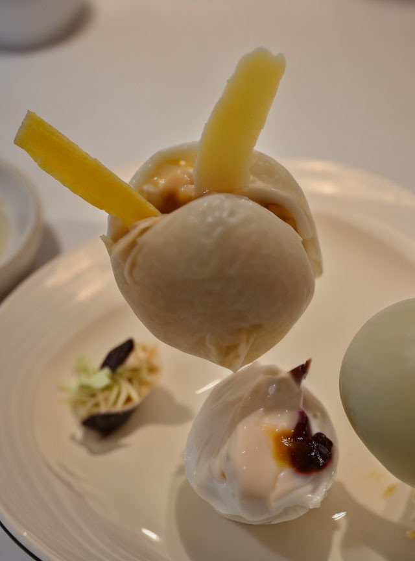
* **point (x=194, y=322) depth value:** 0.219m.
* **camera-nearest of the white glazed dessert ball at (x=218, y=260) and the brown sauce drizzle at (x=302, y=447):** The white glazed dessert ball.
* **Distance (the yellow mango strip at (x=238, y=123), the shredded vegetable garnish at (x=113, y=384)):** 0.126m.
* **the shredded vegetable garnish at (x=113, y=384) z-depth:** 0.303m.
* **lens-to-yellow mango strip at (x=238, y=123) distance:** 0.207m.
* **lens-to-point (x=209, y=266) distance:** 0.211m.
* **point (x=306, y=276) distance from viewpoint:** 0.222m.
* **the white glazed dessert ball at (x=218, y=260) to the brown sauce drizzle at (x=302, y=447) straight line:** 0.071m.
